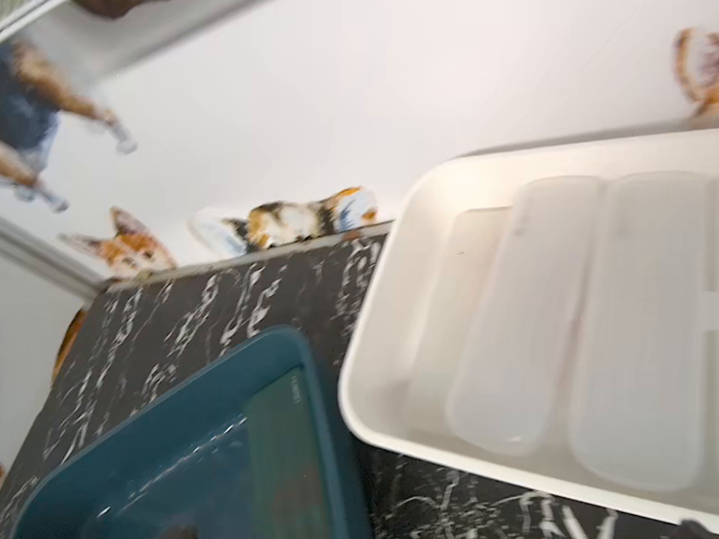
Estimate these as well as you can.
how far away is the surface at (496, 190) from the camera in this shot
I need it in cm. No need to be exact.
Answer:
Depth: 42 cm.
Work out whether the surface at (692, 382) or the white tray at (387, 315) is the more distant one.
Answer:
The white tray at (387, 315) is further away.
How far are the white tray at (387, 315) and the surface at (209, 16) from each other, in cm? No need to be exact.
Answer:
Somewhere around 28 cm.
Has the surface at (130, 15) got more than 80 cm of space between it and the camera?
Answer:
no
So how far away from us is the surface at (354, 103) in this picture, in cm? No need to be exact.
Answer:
Roughly 46 cm.
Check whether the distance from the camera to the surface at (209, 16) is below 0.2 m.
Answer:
no
